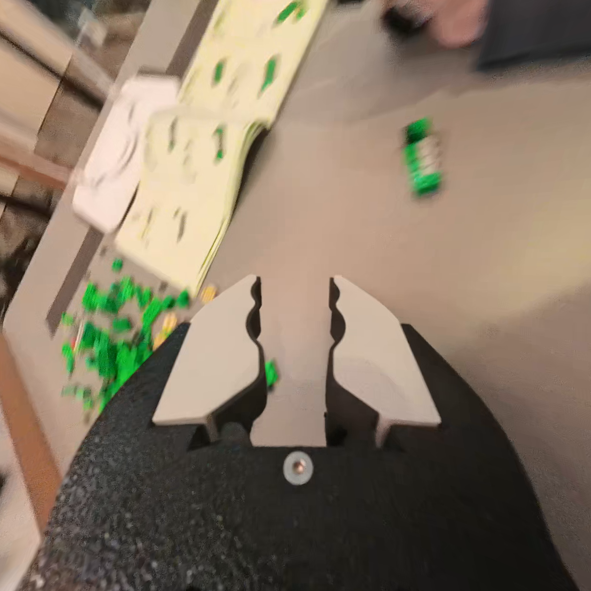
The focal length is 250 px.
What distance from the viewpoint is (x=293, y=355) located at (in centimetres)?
19.8

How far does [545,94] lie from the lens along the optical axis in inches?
6.05

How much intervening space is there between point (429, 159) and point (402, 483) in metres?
0.192

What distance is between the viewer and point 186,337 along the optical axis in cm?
8.6

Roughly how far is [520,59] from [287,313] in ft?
0.766

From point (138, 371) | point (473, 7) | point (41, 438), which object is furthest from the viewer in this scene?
point (41, 438)

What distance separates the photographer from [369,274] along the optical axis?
7.20 inches

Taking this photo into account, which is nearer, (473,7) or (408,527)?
(408,527)

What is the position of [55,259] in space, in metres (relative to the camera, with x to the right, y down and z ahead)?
(-0.395, -0.059, 0.409)

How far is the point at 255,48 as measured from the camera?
0.277 metres

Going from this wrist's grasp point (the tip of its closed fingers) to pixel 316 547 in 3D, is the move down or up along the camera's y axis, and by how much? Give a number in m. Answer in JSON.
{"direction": "down", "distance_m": 0.050}

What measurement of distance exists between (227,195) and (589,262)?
0.265 meters

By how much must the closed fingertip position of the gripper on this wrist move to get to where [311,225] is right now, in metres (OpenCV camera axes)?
(0.014, -0.051, 0.067)

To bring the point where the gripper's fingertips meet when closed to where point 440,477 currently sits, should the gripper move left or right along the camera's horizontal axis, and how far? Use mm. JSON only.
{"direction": "right", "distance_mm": 28}

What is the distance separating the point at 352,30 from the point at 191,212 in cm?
23.0

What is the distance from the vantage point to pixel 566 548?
0.390 feet

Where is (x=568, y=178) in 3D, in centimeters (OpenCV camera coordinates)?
(15.7, -6.7, 14.2)

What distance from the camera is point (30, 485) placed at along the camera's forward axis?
0.939 ft

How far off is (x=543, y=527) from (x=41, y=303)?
58.6 centimetres

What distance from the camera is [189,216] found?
278mm

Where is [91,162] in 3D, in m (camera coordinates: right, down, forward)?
(-0.326, -0.213, 0.397)

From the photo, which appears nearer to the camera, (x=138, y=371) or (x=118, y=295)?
(x=138, y=371)

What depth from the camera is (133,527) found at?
0.137 ft

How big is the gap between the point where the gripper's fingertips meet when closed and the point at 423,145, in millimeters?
133

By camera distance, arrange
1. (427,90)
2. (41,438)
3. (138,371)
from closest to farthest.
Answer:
(138,371), (427,90), (41,438)

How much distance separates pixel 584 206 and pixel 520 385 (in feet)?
0.345

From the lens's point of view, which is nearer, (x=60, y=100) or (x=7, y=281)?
(x=7, y=281)
